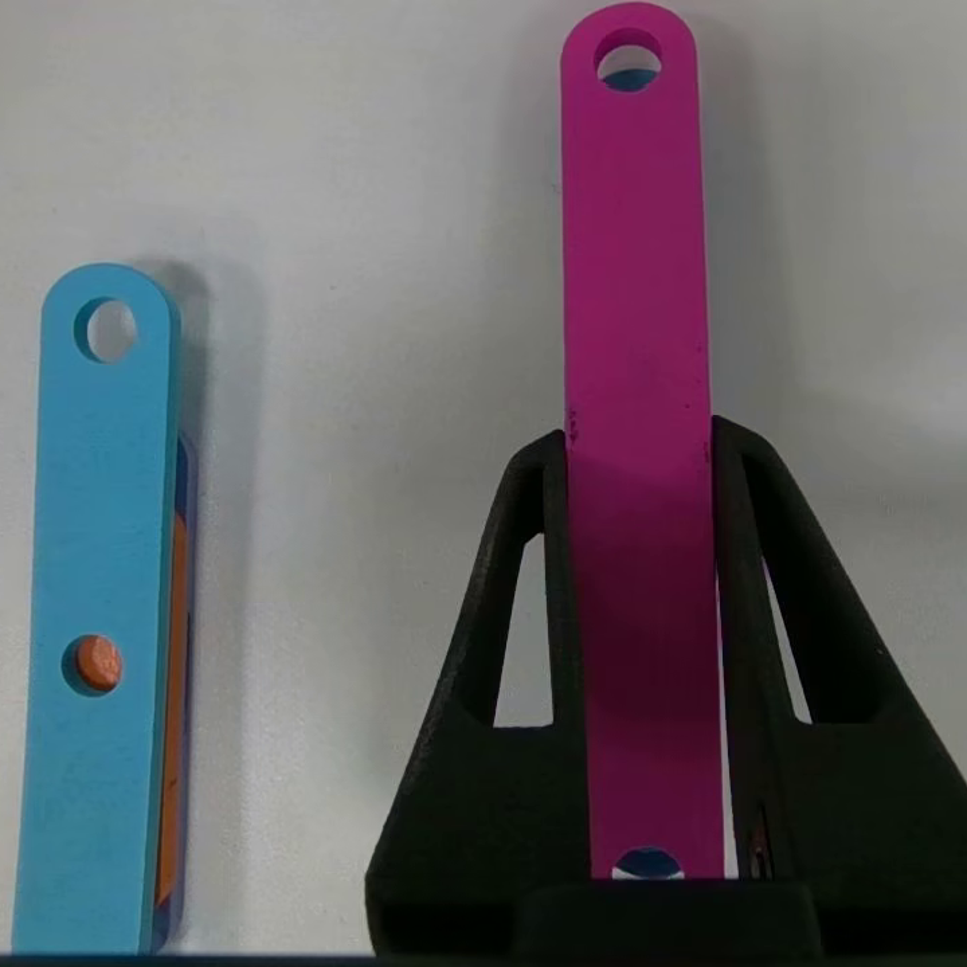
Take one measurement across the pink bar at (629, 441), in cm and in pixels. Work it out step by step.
Actual size ≈ 2.0 cm
Endpoints: (565, 444), (710, 439)
Size in pixels = √((710 − 565)² + (444 − 439)²) = 145 px
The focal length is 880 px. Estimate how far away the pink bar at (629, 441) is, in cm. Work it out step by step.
Depth = focal length × actual size ÷ size in pixels = 880 × 2.0 ÷ 145 = 12.1 cm
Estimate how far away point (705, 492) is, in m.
0.118
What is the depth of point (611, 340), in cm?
11.9
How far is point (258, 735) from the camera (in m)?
0.140
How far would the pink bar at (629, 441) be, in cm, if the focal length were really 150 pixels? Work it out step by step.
Depth = focal length × actual size ÷ size in pixels = 150 × 2.0 ÷ 145 = 2.1 cm
